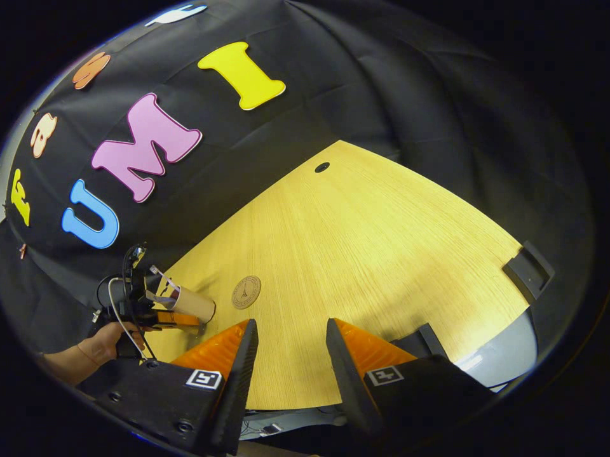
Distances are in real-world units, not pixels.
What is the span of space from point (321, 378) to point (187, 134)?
752mm

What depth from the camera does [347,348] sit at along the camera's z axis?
10.0 cm

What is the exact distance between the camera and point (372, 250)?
0.288 metres

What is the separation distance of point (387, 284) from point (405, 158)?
1.865 feet

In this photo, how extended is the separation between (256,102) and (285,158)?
0.252 m

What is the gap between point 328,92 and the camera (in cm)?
53.2

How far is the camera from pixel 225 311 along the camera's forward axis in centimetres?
38.7

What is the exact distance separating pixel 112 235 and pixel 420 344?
1.028 m

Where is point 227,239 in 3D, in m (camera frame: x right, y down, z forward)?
(-0.256, 0.042, 0.637)

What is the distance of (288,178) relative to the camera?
0.687m

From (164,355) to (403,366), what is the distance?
686mm

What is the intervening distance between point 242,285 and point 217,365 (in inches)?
14.14

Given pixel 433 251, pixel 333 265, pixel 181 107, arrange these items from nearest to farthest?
pixel 433 251, pixel 333 265, pixel 181 107

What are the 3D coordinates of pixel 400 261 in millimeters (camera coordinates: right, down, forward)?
(129, 48, 247)

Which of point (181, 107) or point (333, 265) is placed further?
point (181, 107)

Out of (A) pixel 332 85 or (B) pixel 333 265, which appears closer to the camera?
(B) pixel 333 265

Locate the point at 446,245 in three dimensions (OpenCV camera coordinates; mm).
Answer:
(184, 23, 216)

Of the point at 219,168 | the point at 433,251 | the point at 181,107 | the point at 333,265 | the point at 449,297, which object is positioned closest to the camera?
the point at 449,297

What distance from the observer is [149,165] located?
51.1cm

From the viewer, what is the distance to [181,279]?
65.4 cm

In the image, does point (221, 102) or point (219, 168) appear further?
point (219, 168)

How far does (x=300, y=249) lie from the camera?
39.3 cm

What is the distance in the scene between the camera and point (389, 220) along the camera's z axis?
1.002 feet
